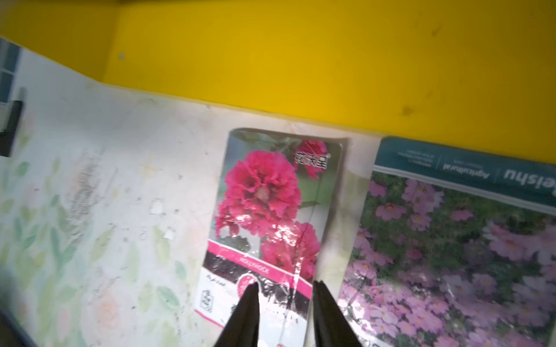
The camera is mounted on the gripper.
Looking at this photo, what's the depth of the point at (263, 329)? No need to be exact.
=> The depth is 17 centimeters.
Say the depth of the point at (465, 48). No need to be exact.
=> I'd say 13 centimeters.
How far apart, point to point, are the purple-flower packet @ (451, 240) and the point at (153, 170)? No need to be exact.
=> Around 28 centimeters.
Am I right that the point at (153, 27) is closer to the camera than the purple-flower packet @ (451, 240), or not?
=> no
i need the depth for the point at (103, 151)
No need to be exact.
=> 27 centimeters or so.
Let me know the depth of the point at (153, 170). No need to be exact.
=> About 23 centimeters.
